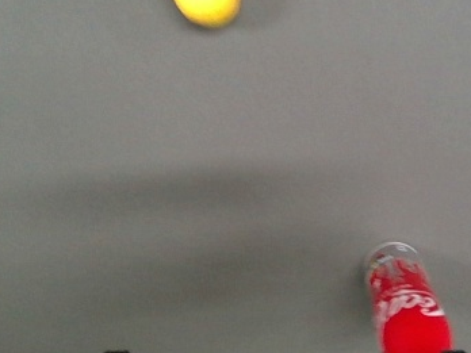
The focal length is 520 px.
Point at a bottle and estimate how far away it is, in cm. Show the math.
Position in the image: (412, 326)
Edges: (382, 351), (448, 325)
Size in the image = sqrt((448 - 382)^2 + (351 - 325)^2) = 71 px
Actual size ≈ 4.7 cm
Depth = focal length * actual size / size in the image = 520 * 4.7 / 71 = 34.4 cm
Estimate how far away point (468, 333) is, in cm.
48.8
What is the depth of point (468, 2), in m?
0.392
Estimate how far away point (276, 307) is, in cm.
47.2
